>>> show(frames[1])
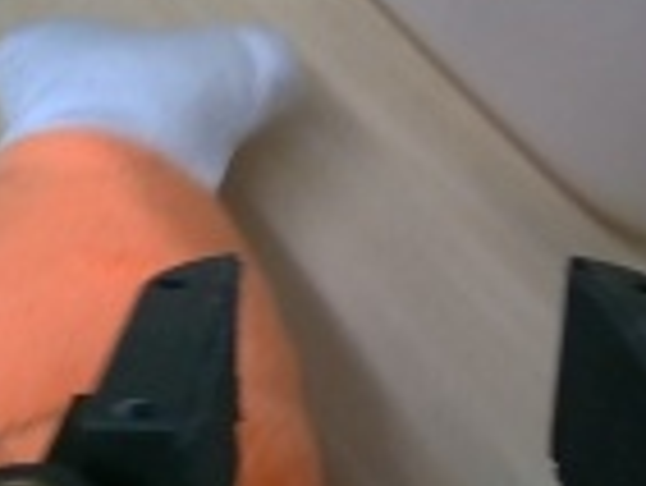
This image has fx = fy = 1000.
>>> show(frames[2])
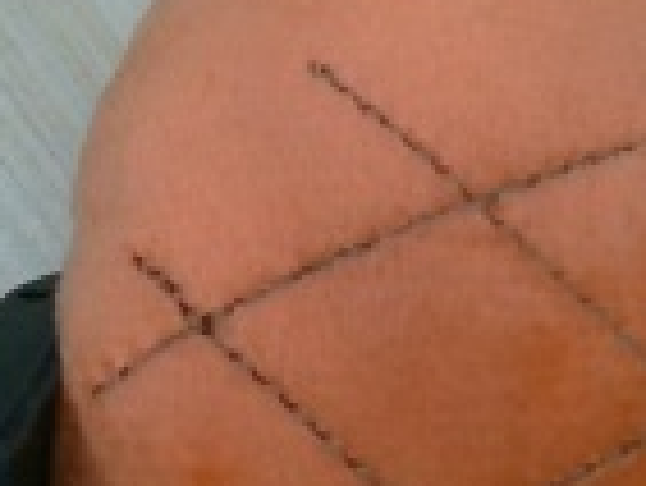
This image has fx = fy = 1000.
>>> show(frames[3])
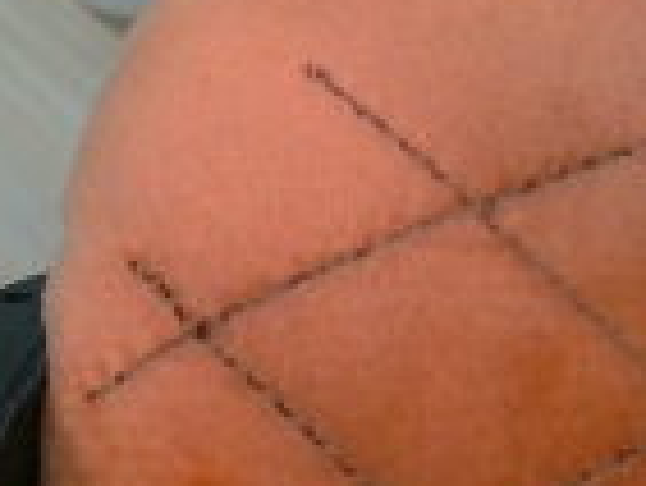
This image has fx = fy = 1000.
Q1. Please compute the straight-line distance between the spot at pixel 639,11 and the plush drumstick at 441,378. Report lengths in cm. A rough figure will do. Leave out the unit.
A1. 3

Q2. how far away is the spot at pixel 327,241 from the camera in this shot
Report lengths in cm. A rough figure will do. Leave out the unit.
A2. 7

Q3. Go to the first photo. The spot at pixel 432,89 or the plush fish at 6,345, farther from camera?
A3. spot at pixel 432,89

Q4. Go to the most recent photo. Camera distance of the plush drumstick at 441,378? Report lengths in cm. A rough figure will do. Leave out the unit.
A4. 7

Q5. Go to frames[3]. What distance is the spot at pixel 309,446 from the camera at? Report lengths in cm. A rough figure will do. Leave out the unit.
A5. 7

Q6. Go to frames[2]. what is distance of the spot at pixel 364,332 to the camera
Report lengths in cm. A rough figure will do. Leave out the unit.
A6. 7

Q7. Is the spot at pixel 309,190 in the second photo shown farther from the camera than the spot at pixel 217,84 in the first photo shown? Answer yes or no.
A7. no

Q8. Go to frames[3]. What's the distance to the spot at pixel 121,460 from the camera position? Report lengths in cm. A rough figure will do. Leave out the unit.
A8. 7

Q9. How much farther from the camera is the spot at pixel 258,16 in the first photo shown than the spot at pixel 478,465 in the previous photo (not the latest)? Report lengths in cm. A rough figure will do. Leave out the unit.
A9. 13

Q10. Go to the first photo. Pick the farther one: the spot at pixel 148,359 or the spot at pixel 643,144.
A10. spot at pixel 643,144

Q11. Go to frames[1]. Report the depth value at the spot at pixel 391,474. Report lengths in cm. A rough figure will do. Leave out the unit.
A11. 16

